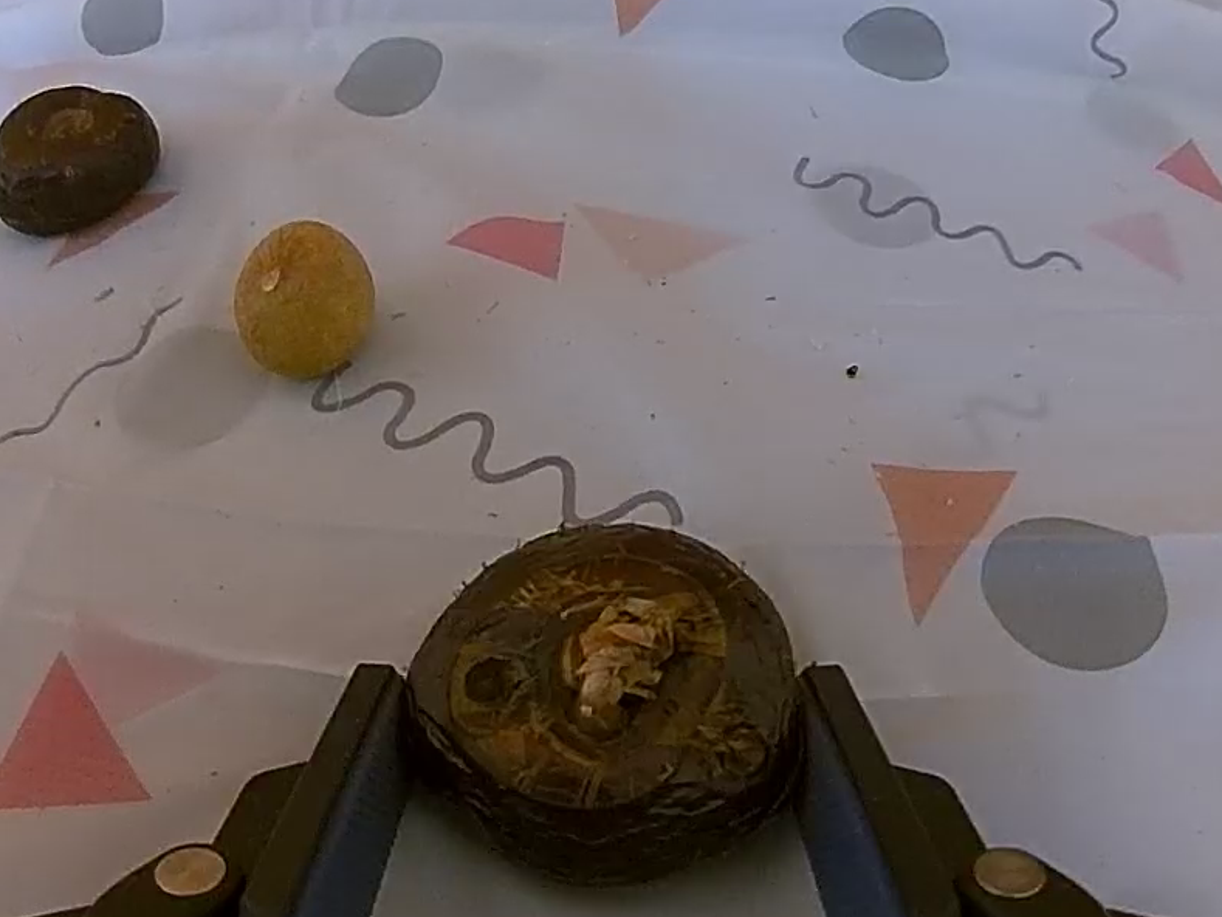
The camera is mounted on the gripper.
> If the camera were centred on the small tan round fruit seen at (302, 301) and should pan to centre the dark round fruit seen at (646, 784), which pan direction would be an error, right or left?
Left.
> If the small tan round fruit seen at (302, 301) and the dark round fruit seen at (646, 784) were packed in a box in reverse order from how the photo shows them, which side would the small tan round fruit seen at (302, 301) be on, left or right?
Right.
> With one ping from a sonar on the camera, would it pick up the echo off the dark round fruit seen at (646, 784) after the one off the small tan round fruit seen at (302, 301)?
No.
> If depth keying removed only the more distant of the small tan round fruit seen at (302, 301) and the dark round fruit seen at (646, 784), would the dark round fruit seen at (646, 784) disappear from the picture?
No.
